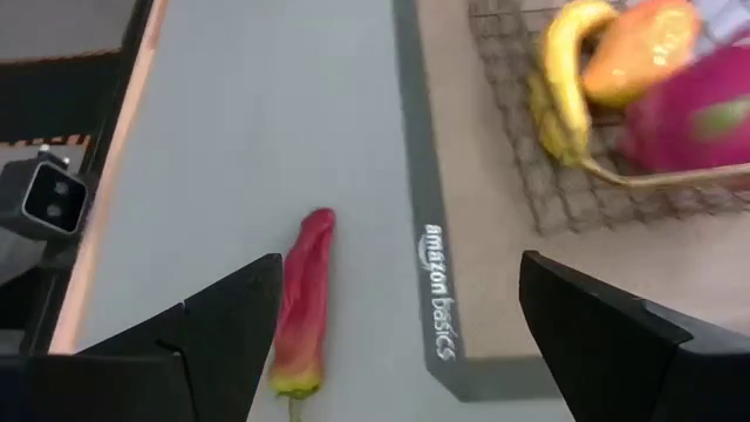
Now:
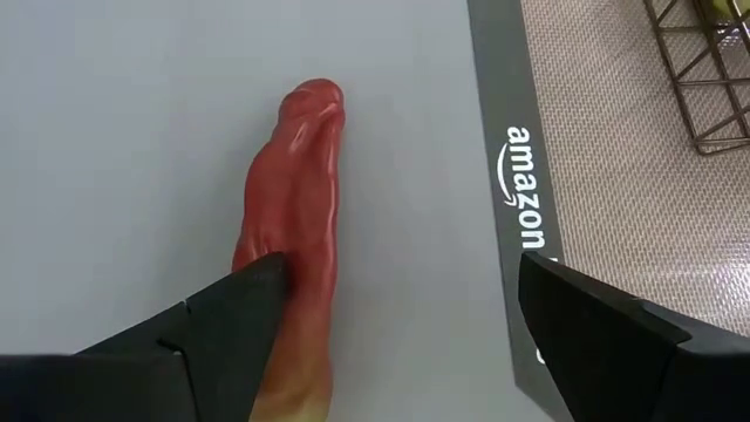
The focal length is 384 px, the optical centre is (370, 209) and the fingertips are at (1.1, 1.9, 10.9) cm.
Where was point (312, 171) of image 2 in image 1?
[314, 260]
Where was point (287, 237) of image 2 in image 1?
[302, 297]
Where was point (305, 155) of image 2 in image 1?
[311, 251]
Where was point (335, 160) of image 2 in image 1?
[328, 253]
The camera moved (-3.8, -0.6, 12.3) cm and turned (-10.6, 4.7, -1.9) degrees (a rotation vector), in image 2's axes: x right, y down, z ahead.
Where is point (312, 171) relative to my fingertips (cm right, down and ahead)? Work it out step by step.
In image 1: (314, 260)
Lens distortion: small, but the parallax is too slight for a reliable depth
Depth by eye: about 11.9 cm
Right of the camera = (x - centre x) * depth / focal length = (312 - 370) * 11.9 / 384 = -1.8 cm
Down from the camera = (y - centre y) * depth / focal length = (171 - 209) * 11.9 / 384 = -1.2 cm
Offset = (right, down, depth) - fingertips = (-1.8, -1.2, 11.9) - (1.1, 1.9, 10.9) = (-2.9, -3.1, 1.0) cm
Would the fingertips close on that exact spot? no
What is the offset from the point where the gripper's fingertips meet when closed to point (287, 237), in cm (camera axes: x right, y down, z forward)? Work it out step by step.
In image 1: (302, 297)
Lens distortion: small
With the camera's turn undone = (302, 297) rotated by (10.6, -4.7, 1.9) degrees = (269, 223)
Shift in x = 269 - 287 = -18 px
Pixels from centre = 269 - 370 = -101 px
Depth = (focal length * move right - pixels from centre * move ahead) / shift = (384 * (-3.8) - (-101) * 12.3) / (-18) = (-1459.2 - (-1242.3)) / (-18) = -216.9 / (-18) = 12.1 cm
Right of the camera = (x - centre x) * depth / focal length = (287 - 370) * 12.1 / 384 = -2.6 cm
Down from the camera = (y - centre y) * depth / focal length = (237 - 209) * 12.1 / 384 = 0.9 cm
Offset = (right, down, depth) - fingertips = (-2.6, 0.9, 12.1) - (1.1, 1.9, 10.9) = (-3.7, -1.0, 1.2) cm
Would the fingertips close on that exact spot? no
